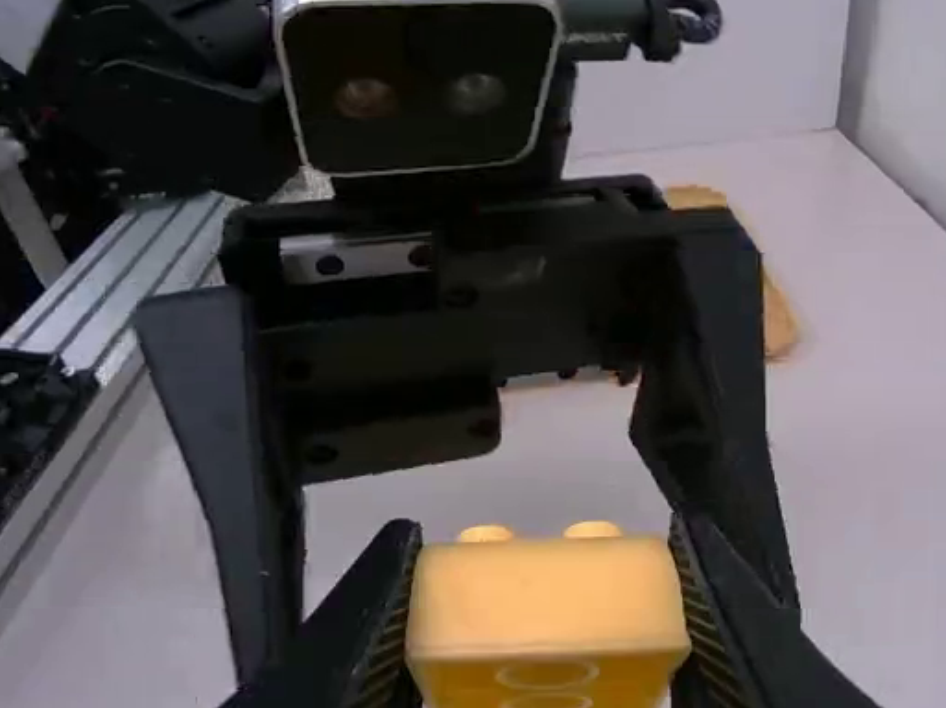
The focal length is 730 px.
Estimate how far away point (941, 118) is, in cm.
67.5
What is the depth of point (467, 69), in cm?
11.2
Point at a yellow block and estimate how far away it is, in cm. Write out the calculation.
Pixel: (546, 633)
Edge pixels: (408, 624), (685, 624)
Size in the image = 685 − 408 = 277 px
Physical size ≈ 3.1 cm
Distance = focal length × physical size / size in the image = 730 × 3.1 / 277 = 8.2 cm
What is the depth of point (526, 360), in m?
0.177
